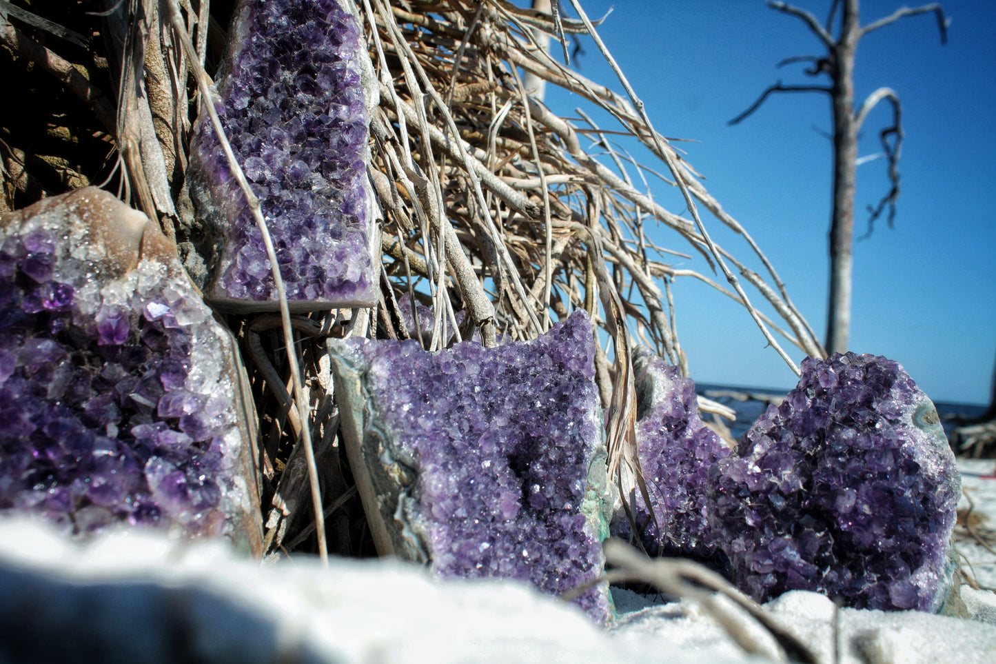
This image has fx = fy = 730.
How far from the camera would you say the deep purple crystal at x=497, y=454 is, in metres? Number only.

0.337

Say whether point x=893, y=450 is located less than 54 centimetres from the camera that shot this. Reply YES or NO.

YES

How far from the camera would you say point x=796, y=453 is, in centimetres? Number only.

36.4

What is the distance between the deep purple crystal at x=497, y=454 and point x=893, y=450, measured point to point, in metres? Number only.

0.192

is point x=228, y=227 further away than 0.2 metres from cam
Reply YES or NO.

YES

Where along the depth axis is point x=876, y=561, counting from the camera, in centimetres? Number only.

34.0

